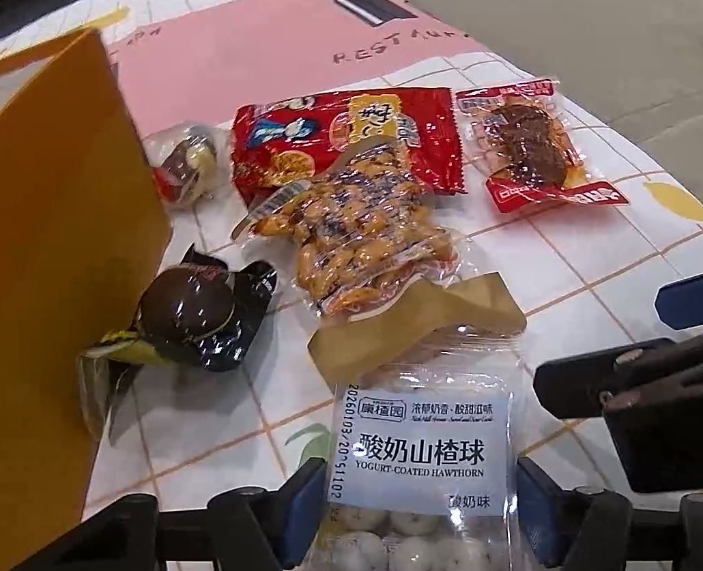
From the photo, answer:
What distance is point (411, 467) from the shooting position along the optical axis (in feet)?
0.45

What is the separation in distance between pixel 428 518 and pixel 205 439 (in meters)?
0.09

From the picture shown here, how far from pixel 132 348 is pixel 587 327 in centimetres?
17.0

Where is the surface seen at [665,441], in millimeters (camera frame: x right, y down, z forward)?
(56, 27, 75)

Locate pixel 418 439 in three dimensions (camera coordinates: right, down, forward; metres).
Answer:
(0.019, 0.045, 0.143)

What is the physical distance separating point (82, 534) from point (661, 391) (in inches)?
4.30

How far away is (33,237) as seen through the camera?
143 millimetres

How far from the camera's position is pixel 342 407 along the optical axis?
0.507ft

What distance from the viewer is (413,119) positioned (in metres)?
0.25

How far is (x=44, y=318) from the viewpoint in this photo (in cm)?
14.9

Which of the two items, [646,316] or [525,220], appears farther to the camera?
[525,220]

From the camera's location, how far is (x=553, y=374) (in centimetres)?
13.3

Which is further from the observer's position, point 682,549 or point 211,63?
point 211,63

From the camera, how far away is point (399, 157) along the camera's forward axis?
22.8 cm

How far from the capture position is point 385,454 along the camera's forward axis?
14.2cm

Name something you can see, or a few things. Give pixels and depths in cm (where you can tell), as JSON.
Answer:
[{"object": "clear wrapped sweet", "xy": [190, 159]}, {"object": "red snack bag", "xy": [347, 135], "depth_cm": 24.4}, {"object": "orange box", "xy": [6, 275], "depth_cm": 13.1}, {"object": "dark wrapped round sweet", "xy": [194, 312], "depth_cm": 17.8}]

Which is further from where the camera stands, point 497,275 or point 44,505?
point 497,275

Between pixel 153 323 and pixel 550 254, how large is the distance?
0.551ft
